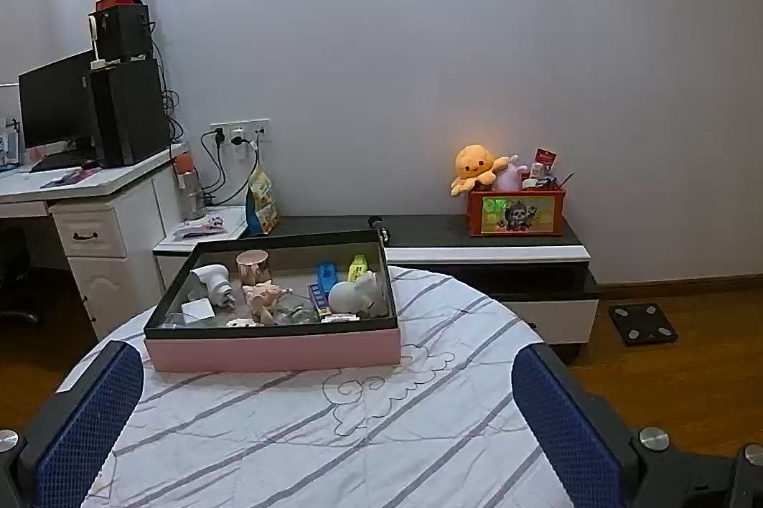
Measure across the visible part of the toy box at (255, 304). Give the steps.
True size ≈ 29.0 cm
Edge pixels: (154, 310), (392, 297)
Size in the image = √((392 − 154)² + (310 − 297)²) = 238 px
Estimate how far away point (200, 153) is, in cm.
173.3
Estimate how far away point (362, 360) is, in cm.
44.8
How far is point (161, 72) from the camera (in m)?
1.641
